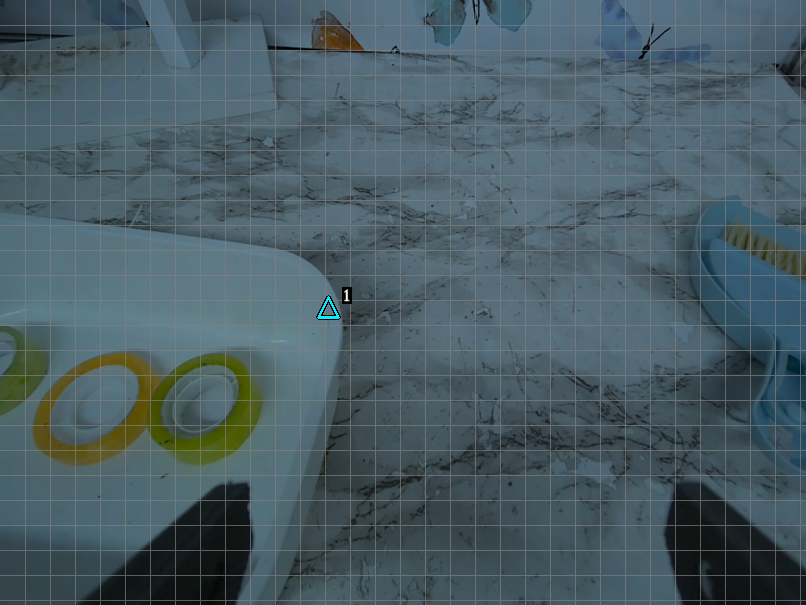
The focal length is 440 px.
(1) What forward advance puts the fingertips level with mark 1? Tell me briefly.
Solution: Still 10.7 cm.
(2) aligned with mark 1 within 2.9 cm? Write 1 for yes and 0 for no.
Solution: 0
